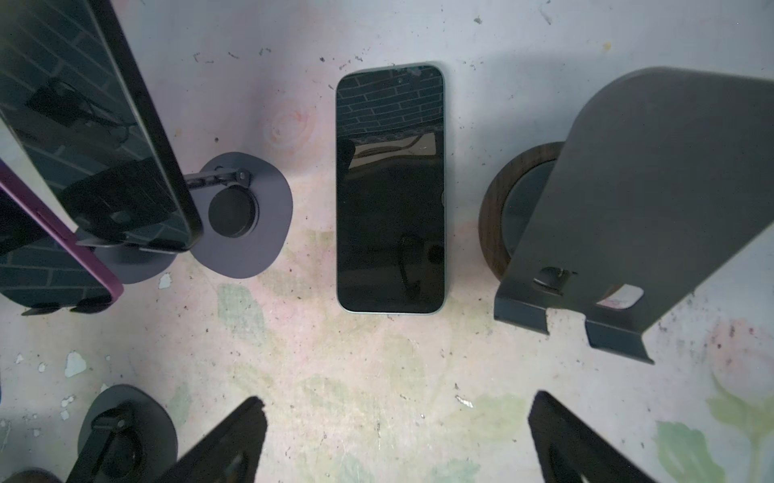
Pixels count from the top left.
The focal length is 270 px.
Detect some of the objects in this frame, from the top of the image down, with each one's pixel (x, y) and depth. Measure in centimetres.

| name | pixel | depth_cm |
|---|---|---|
| gray metal tablet stand | [664, 175] | 8.7 |
| gray metal tablet stand | [243, 203] | 19.1 |
| black smartphone | [390, 211] | 17.6 |
| gray metal tablet stand | [125, 436] | 19.7 |

